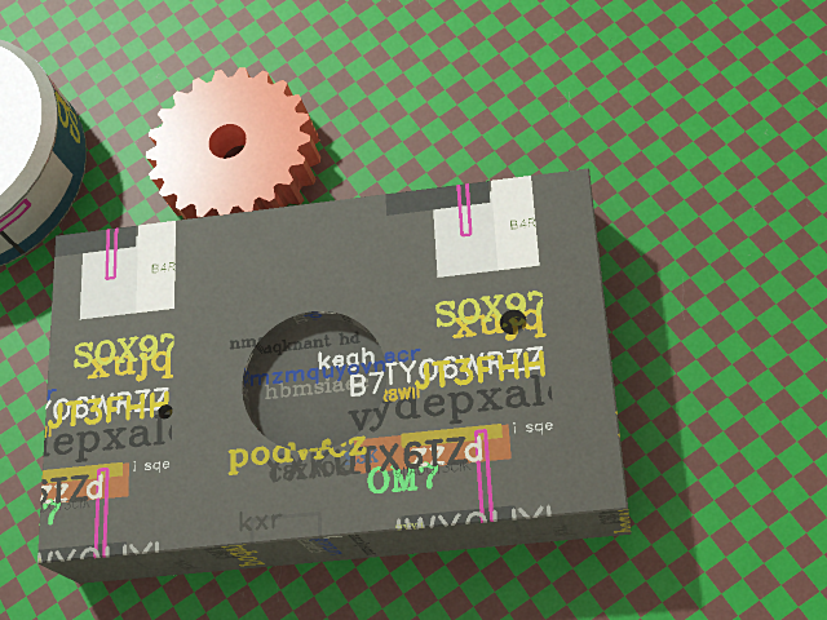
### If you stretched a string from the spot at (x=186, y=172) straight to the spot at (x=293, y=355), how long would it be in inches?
3.5 inches

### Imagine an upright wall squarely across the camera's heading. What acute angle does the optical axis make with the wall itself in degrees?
24°

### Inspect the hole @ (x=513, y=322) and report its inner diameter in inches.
0.3 inches

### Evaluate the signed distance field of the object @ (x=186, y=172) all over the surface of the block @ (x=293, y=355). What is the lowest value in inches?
0.3 inches

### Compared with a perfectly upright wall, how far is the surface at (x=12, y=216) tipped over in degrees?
1°

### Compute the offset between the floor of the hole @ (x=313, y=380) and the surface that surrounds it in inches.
0.3 inches

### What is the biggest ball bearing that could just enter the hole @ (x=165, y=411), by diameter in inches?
0.2 inches

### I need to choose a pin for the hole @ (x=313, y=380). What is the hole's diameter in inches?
1.8 inches

